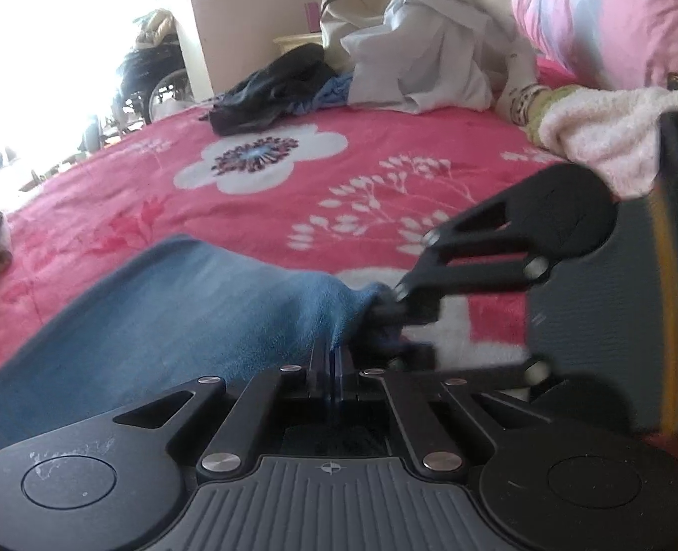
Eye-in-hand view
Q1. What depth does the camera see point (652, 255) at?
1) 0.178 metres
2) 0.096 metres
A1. 2

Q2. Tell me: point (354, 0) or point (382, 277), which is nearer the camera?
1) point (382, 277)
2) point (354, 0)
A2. 1

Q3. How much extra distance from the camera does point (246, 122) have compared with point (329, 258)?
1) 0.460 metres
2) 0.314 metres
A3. 2

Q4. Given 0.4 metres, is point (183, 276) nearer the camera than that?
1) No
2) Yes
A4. 2

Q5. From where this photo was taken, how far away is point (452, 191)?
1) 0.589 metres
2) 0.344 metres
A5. 2

